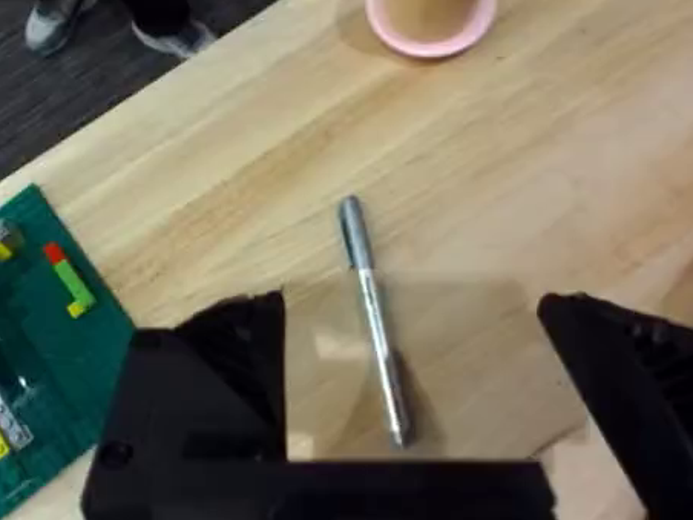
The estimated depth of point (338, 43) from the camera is 367 mm.
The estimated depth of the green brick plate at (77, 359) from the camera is 315 mm.
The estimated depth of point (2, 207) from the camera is 338 mm.
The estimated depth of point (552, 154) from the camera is 347 mm.
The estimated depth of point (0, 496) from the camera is 297 mm.
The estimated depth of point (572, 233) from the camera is 335 mm.
